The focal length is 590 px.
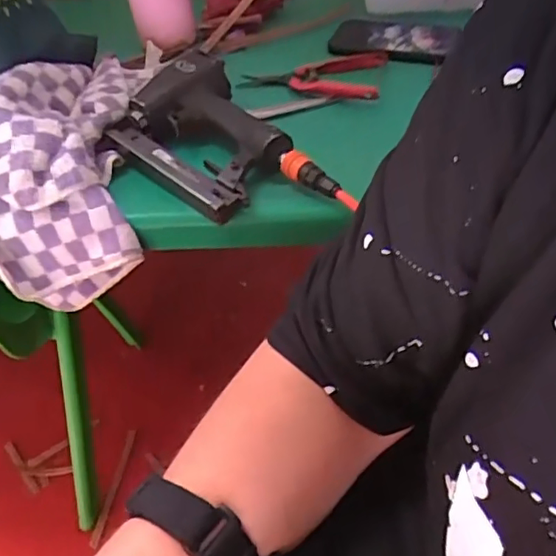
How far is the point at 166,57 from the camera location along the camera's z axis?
700mm

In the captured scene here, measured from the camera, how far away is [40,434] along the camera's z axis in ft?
3.040

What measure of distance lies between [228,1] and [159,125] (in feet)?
0.653

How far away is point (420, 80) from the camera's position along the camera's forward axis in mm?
649

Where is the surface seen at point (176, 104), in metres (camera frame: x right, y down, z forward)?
(-0.103, -0.177, 0.597)

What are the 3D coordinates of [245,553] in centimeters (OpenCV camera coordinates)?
(-1.6, 13.2, 28.2)

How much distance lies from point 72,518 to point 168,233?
52.3 centimetres

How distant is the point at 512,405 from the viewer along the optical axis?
0.210m

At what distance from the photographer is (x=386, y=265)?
26.2 centimetres

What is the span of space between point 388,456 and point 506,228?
19.3cm

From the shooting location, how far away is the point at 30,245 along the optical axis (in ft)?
1.865

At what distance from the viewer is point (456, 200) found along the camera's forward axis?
227mm

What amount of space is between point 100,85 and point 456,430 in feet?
1.732

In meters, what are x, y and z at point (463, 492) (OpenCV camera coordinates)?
(0.073, 0.084, 0.230)

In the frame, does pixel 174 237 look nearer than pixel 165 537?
No

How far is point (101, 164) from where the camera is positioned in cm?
59.4

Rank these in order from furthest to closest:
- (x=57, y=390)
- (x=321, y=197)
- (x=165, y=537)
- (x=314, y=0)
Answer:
1. (x=57, y=390)
2. (x=314, y=0)
3. (x=321, y=197)
4. (x=165, y=537)

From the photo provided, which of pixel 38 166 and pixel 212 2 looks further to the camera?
pixel 212 2

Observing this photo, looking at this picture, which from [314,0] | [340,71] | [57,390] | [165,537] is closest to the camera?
[165,537]

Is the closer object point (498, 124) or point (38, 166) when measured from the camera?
point (498, 124)

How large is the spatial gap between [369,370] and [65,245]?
37.5 centimetres

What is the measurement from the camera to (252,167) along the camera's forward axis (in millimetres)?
554

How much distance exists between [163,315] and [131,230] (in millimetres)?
492
